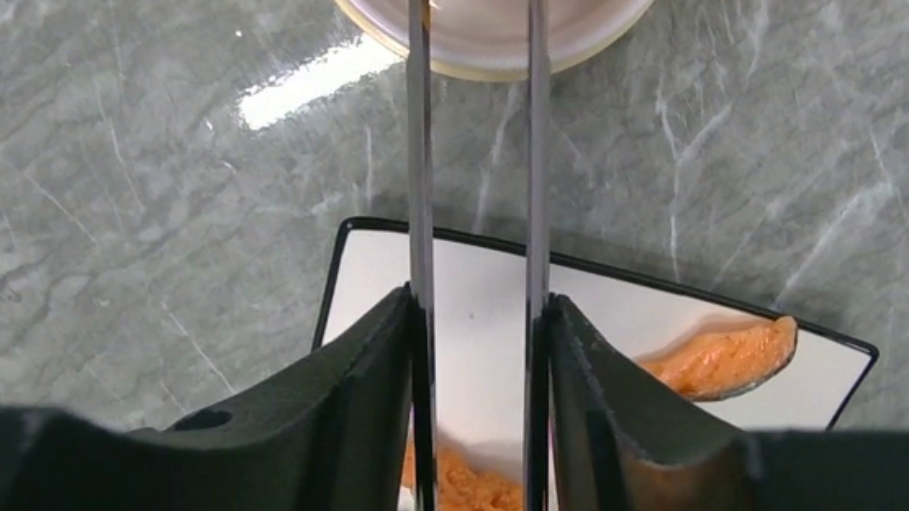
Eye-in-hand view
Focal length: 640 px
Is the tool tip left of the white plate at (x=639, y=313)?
yes
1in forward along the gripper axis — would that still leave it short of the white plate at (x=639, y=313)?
yes
